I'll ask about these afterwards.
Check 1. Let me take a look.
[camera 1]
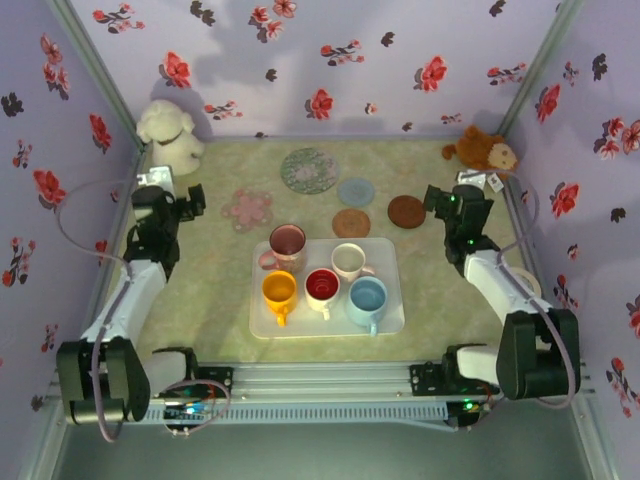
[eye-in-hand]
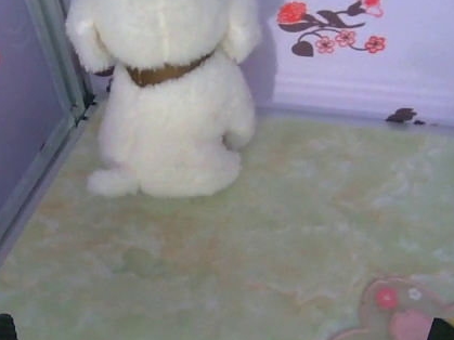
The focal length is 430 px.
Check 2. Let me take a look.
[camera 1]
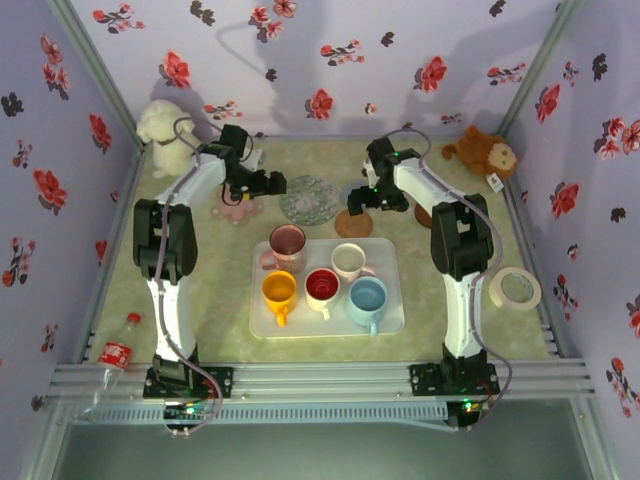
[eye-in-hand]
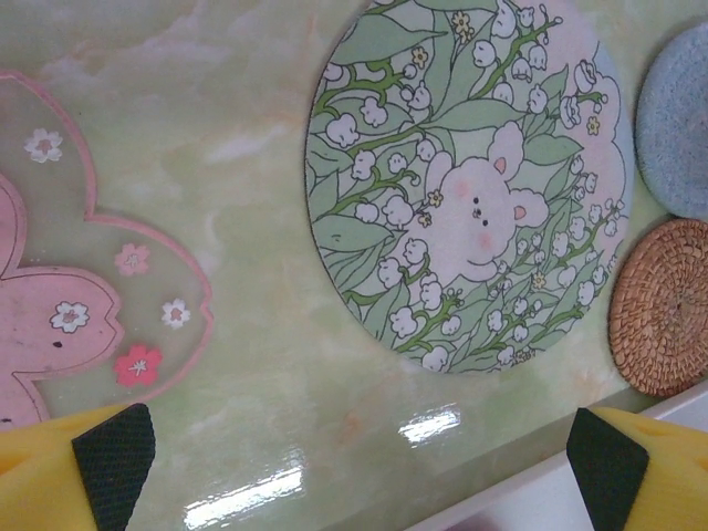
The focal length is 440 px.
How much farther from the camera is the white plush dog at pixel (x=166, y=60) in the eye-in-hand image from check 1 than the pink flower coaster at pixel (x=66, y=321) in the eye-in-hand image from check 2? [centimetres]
19.0 centimeters
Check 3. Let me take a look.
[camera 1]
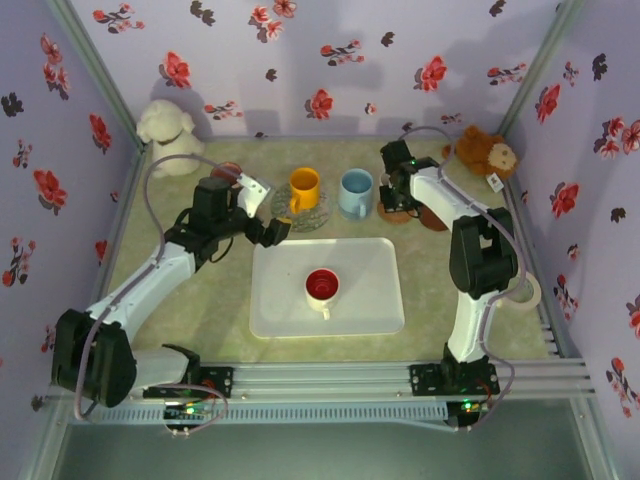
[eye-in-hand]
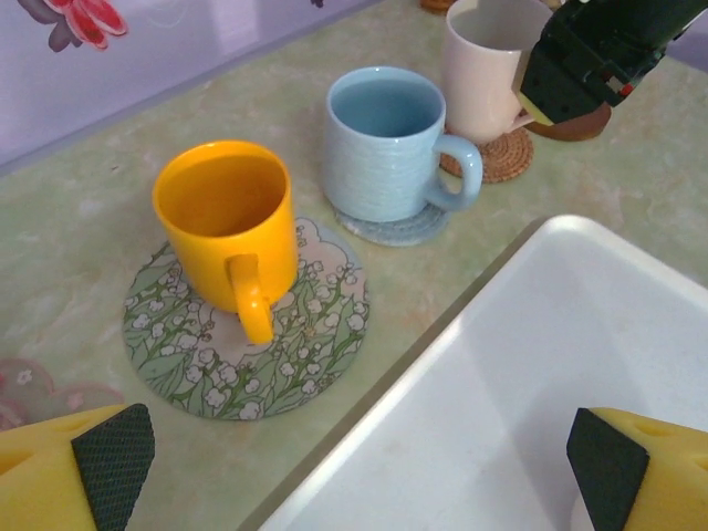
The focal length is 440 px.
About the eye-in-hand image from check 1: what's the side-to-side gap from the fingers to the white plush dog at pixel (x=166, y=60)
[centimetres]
left: 4.4 centimeters
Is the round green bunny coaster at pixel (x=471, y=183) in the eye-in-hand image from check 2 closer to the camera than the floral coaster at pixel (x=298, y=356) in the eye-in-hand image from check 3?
yep
